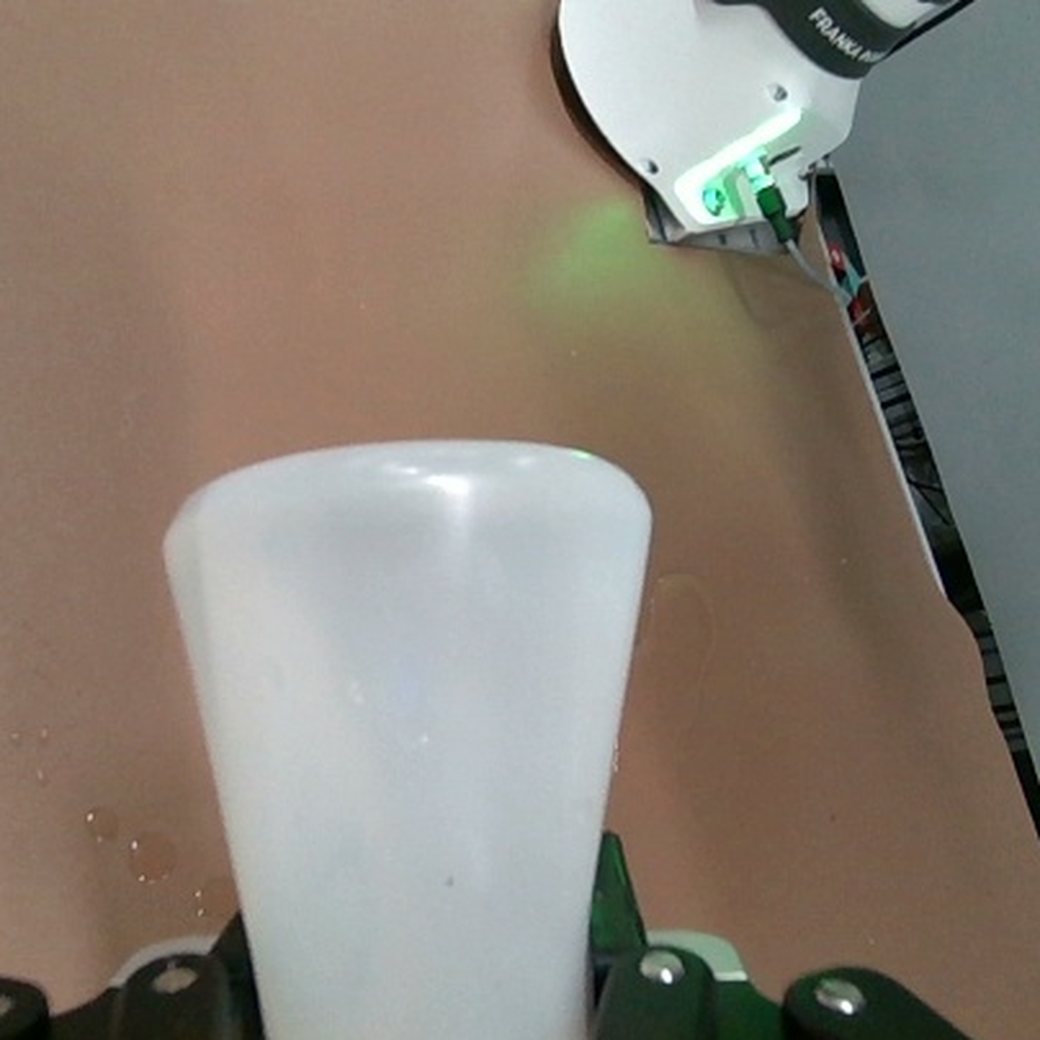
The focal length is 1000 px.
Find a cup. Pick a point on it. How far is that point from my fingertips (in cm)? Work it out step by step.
Where the fingertips would meet: pixel (450, 881), depth ≈ 16.4 cm
Cup: pixel (410, 611), depth ≈ 11.2 cm
Ahead = object depth − fingertip depth = 11.2 − 16.4 = -5.2 cm
Right of the fingertips ≈ -0.1 cm
Down from the fingertips ≈ -4.9 cm
Distance = √(ahead² + right² + down²) = √((-5.2)² + (-0.1)² + (-4.9)²) = 7.1 cm
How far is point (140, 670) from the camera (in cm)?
30.2
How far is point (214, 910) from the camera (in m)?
0.295
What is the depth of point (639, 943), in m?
0.124
